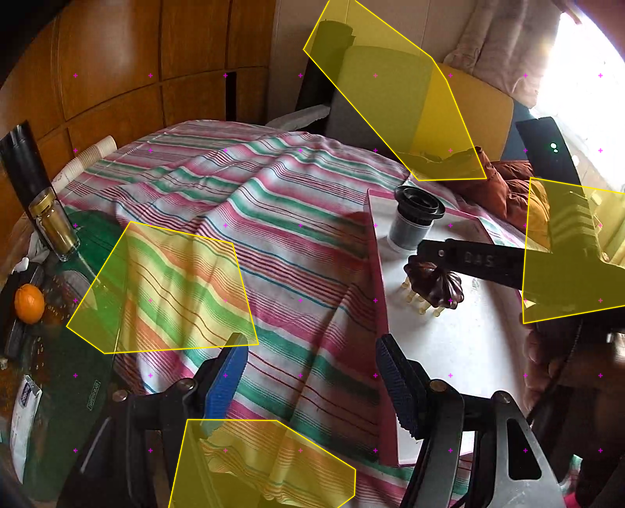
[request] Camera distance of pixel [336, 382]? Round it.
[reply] 6 inches.
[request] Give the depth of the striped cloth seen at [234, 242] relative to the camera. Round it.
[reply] 10 inches.
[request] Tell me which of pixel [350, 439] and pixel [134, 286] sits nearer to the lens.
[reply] Pixel [350, 439].
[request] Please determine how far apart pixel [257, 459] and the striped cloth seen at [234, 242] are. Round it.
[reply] 8 inches.
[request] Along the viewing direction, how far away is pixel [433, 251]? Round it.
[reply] 7 inches.
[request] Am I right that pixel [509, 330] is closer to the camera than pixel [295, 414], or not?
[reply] Nope.
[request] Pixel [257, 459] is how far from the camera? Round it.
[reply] 5 inches.
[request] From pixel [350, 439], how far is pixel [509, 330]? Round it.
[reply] 9 inches.
